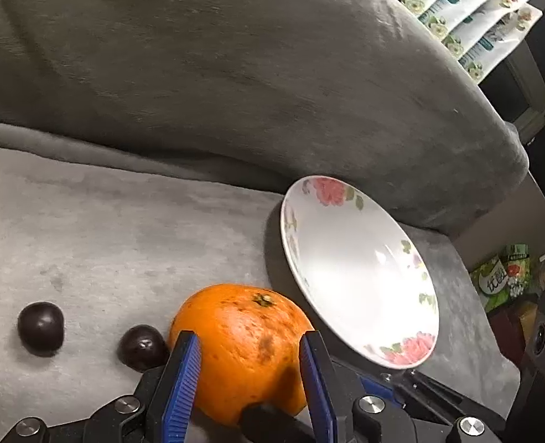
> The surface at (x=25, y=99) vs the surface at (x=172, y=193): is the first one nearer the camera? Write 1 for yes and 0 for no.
1
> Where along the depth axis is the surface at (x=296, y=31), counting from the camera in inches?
6.9
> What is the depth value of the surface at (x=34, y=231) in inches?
6.1
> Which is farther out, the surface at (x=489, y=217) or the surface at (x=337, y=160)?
surface at (x=489, y=217)
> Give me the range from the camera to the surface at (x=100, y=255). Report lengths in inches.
6.8
